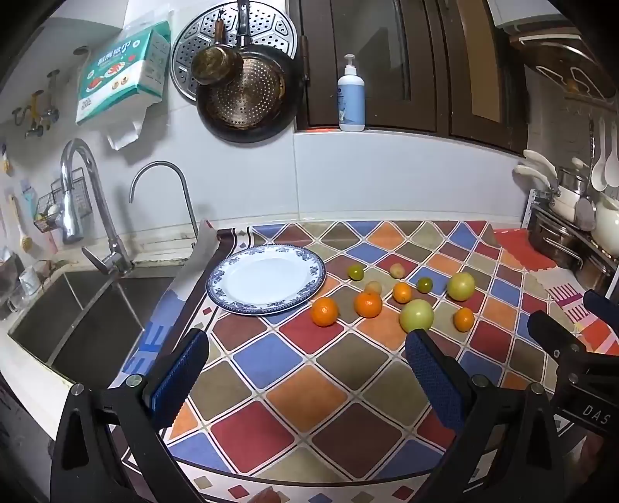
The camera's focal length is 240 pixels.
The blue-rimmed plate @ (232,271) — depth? about 17.7 inches
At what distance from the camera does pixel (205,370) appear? about 10.4 inches
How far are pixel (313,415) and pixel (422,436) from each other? about 4.7 inches
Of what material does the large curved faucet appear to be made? The faucet appears to be made of shiny metal.
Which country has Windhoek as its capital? Namibia
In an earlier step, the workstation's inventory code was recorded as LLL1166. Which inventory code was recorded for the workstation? LLL1166
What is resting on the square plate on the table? Nothing; the plate is oval.
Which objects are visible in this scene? The scene contains a plate, several round fruits, a patterned tablecloth, a sink, two faucets, hanging pans, a pump bottle, a green and white package, pots and cooking utensils.
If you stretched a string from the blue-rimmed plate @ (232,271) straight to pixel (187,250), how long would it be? about 7.9 inches
